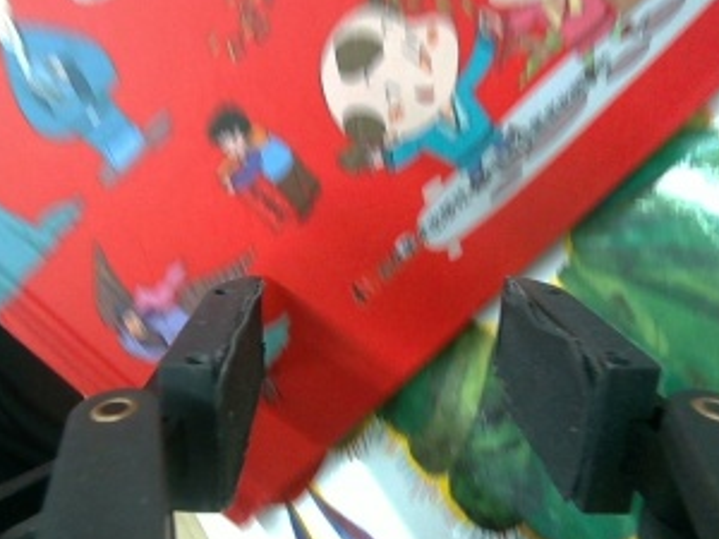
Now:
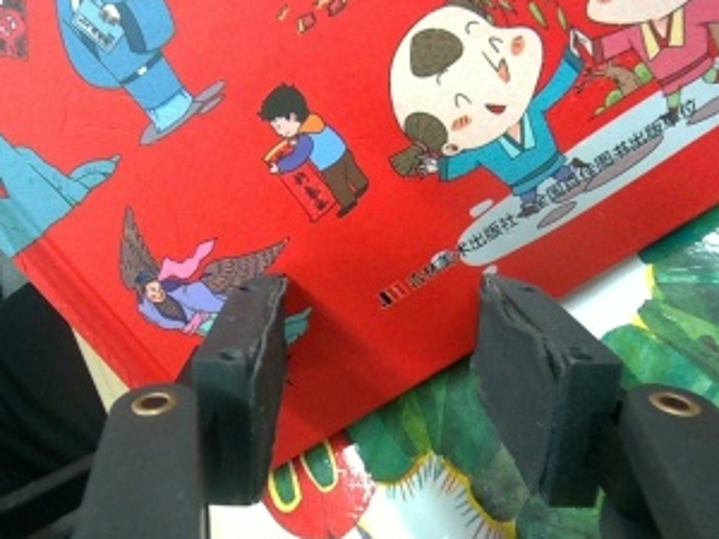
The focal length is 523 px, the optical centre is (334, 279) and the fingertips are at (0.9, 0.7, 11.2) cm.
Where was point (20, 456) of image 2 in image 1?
[21, 458]
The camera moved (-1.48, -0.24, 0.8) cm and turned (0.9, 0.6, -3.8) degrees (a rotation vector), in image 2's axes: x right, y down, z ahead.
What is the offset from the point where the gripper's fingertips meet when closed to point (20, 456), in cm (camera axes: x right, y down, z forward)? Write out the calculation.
In image 1: (21, 458)
Lens distortion: small
Corrected for the turn = (21, 458) rotated by (-0.9, -0.6, 3.8) degrees = (0, 447)
Parallax in x = 0 − 20 = -20 px
Pixels from centre = 0 − 334 = -334 px
Depth = (focal length × move right − pixels from centre × move ahead) ÷ parallax = (523 × (-1.48) − (-334) × 0.8) ÷ (-20) = (-774.04 − (-267.2)) ÷ (-20) = -506.84 ÷ (-20) = 25.3 cm
Right of the camera ≈ -15.3 cm
Down from the camera ≈ 8.7 cm
From the fingertips = (right, down, depth) − fingertips = (-15.3, 8.7, 25.3) − (0.9, 0.7, 11.2) = (-16.2, 8.0, 14.1) cm
Would the fingertips close on that exact spot? no
